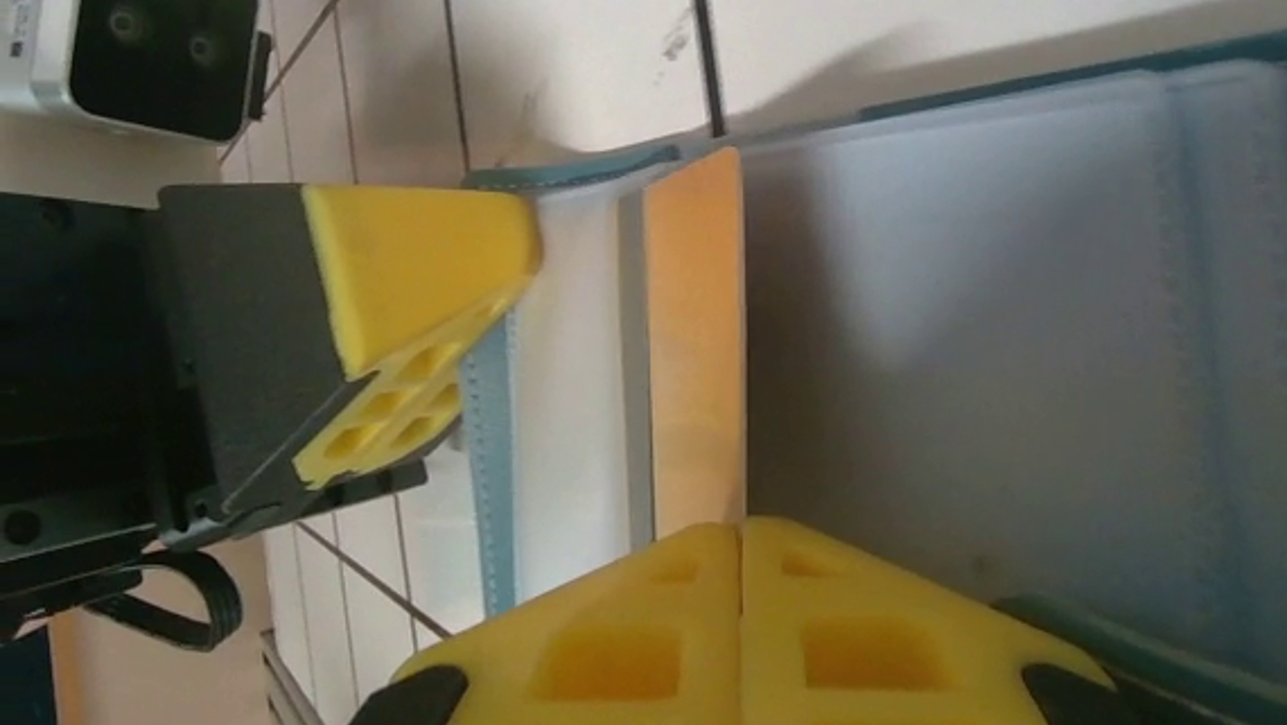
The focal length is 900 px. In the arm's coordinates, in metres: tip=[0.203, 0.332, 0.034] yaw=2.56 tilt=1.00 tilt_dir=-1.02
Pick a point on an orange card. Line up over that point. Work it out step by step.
Orange card: at (696, 346)
Where the gripper would land: (881, 523)
Offset right in the picture ≈ -0.019 m
Offset up in the picture ≈ 0.020 m
Picture right, in the arm's axes = (cos(yaw), sin(yaw)) = (cos(2.56), sin(2.56)) = (-0.836, 0.549)
Picture up, in the arm's axes = (-sin(yaw), cos(yaw)) = (-0.549, -0.836)
Move = offset right × picture right + offset up × picture up = -0.019 × (-0.836, 0.549) + 0.020 × (-0.549, -0.836) = (0.005, -0.027) m
Target = tip + move = (0.203, 0.332) + (0.005, -0.027) = (0.208, 0.305) m
Distance to move = √(0.005² + (-0.027)²) = 0.027 m
Lined up before the move (within 0.02 m)? 0.027 ≥ 0.02, so no
